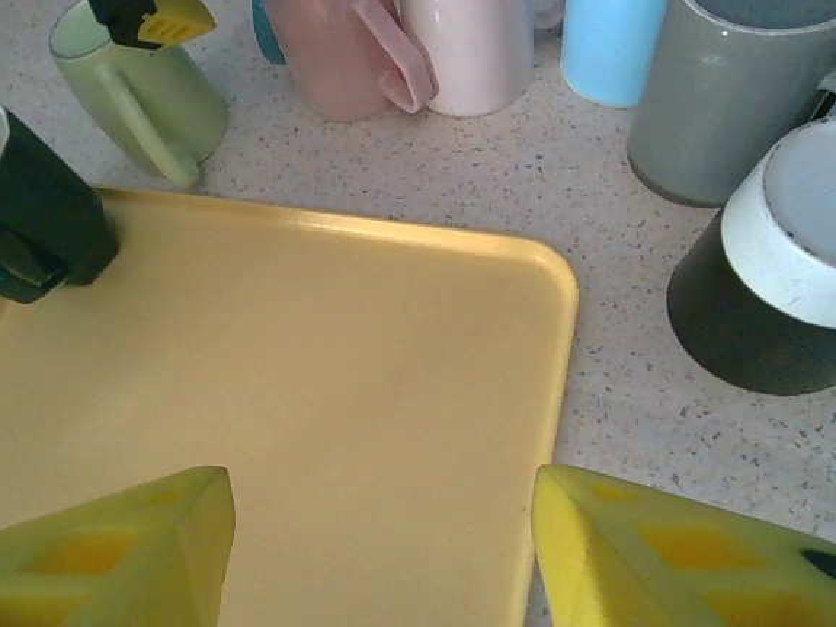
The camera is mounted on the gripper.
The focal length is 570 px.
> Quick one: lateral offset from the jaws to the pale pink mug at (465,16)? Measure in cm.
4.8 centimeters to the right
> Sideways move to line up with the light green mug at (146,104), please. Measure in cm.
14.6 centimeters to the left
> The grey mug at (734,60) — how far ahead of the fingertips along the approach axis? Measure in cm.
roughly 17.4 centimeters
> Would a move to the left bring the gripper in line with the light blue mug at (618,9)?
no
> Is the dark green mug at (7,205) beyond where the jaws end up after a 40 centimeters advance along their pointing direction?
no
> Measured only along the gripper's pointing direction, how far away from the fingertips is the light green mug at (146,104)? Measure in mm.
roughly 301 millimeters
